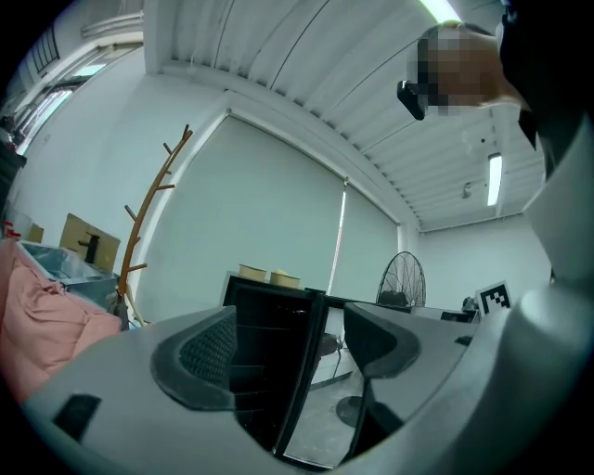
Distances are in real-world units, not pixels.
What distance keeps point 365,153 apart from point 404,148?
55.2 centimetres

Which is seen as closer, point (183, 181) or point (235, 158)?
point (183, 181)

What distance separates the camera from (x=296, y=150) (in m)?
1.525

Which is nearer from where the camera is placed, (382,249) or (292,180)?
(292,180)

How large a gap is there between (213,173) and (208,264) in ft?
2.528

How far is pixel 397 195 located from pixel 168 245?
10.770 ft

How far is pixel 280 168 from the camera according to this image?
138.4 centimetres

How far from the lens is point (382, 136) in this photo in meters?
1.384

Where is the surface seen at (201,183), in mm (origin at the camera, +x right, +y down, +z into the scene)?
(-758, -448, 993)

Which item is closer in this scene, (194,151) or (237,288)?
(237,288)

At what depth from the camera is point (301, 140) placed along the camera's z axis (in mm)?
1458

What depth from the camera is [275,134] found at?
1.380m

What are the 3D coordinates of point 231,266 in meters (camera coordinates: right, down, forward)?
(-0.491, 0.231, 1.040)

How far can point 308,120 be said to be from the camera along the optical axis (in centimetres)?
134.5

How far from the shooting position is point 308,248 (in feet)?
4.650

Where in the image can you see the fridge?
(270, 363)

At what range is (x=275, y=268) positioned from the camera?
1.217 meters

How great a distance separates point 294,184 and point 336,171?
2.375 feet
